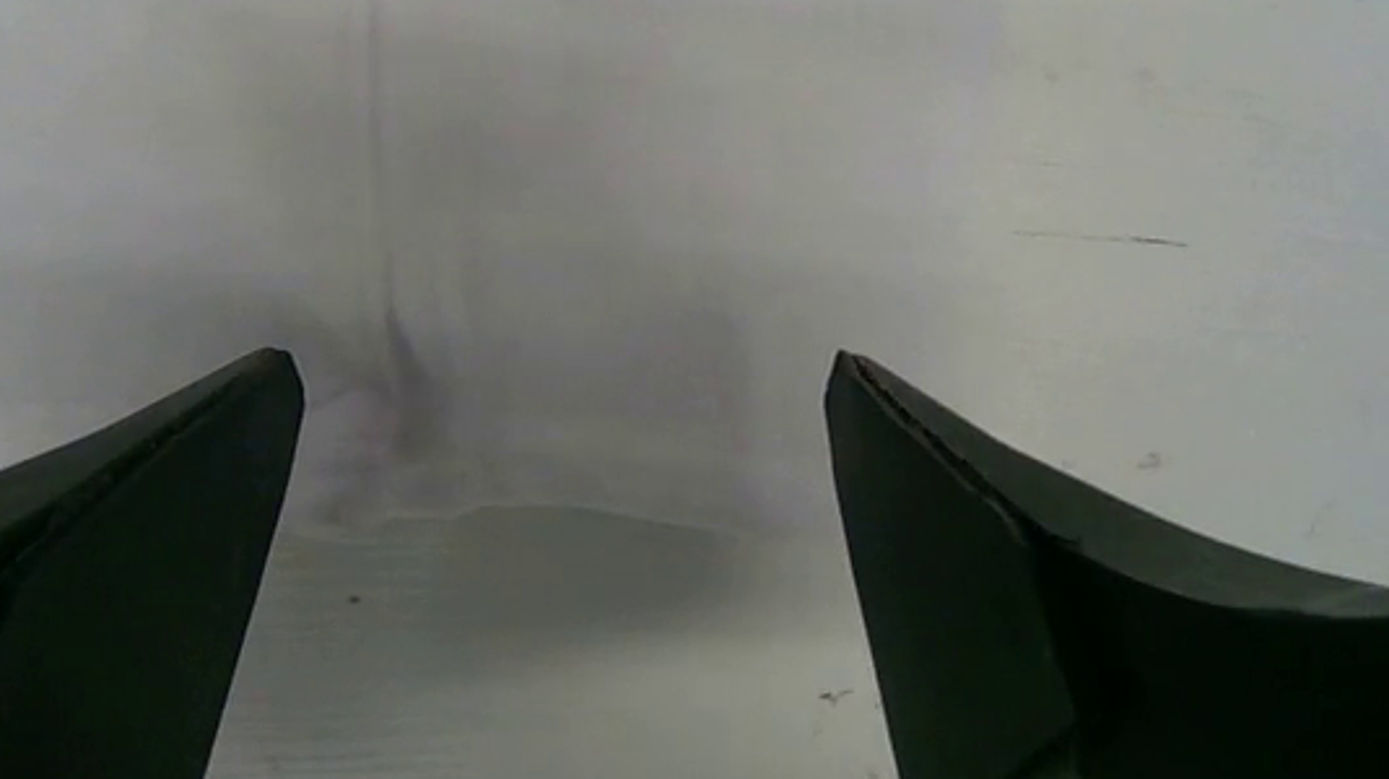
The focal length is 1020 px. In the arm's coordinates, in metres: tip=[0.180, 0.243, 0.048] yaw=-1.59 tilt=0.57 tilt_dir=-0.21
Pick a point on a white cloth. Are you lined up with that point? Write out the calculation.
White cloth: at (481, 19)
Spot straight below the gripper: (545, 289)
Offset right in the image: about -0.010 m
Offset up in the image: about 0.049 m
Image right, in the arm's axes = (cos(yaw), sin(yaw)) = (cos(-1.59), sin(-1.59)) = (-0.019, -1.000)
Image up, in the arm's axes = (-sin(yaw), cos(yaw)) = (1.000, -0.019)
Move = offset right * image right + offset up * image up = -0.010 * (-0.019, -1.000) + 0.049 * (1.000, -0.019) = (0.049, 0.009) m
Target = tip + move = (0.180, 0.243) + (0.049, 0.009) = (0.229, 0.252) m
Length of the move = sqrt(0.049^2 + 0.009^2) = 0.050 m
Lined up (within 0.02 m)? 0.050 >= 0.02, so no
